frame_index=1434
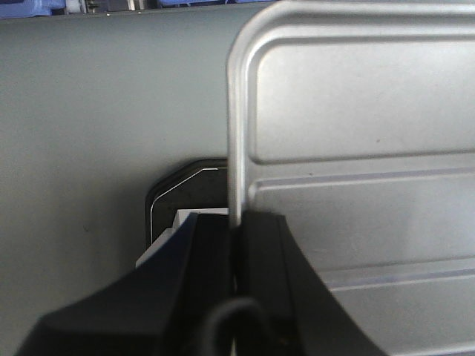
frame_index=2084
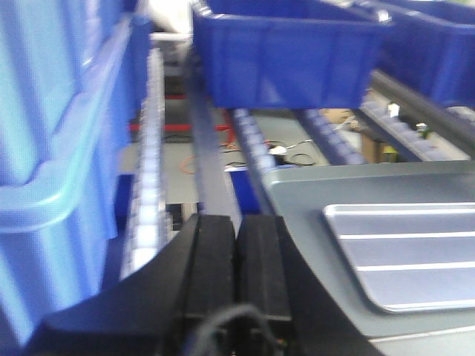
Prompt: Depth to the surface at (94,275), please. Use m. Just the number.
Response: 0.315

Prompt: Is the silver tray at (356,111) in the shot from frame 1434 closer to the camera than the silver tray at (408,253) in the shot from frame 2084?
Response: Yes

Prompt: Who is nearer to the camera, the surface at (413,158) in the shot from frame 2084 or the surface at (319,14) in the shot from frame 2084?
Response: surface at (413,158) in the shot from frame 2084

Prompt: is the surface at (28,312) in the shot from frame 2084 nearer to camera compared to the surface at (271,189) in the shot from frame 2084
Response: Yes

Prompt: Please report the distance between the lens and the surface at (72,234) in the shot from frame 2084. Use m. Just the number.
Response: 0.242

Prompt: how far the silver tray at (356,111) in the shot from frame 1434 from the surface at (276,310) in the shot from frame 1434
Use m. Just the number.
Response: 0.077

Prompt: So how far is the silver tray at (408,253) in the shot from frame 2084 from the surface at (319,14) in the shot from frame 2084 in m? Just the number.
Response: 0.687

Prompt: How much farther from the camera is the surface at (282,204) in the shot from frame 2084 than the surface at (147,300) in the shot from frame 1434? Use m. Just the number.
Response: 0.390

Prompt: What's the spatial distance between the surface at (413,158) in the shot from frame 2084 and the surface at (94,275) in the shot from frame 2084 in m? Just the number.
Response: 0.587

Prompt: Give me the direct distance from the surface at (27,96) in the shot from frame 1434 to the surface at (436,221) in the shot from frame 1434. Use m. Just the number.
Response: 1.025

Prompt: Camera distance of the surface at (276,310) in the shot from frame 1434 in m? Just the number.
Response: 0.073

